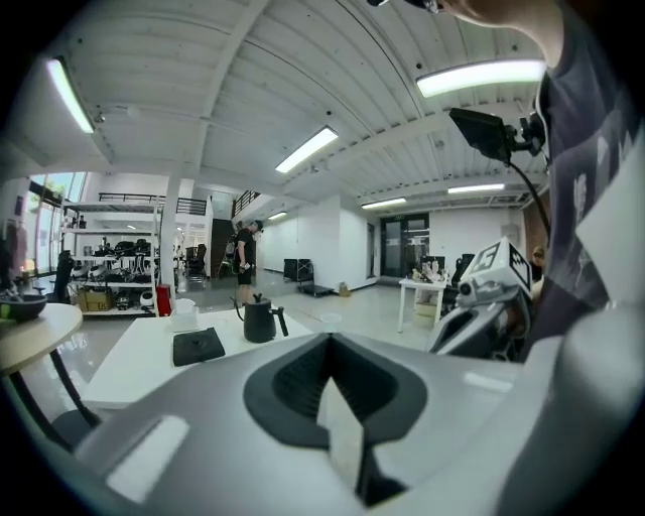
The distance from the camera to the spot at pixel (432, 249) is 450.3 cm.
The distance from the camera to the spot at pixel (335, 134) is 144.4 cm.
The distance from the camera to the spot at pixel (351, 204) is 433.9 cm.
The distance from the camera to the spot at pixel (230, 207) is 677.0 cm.
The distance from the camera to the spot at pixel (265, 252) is 644.6 cm.
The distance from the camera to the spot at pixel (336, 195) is 404.5 cm.
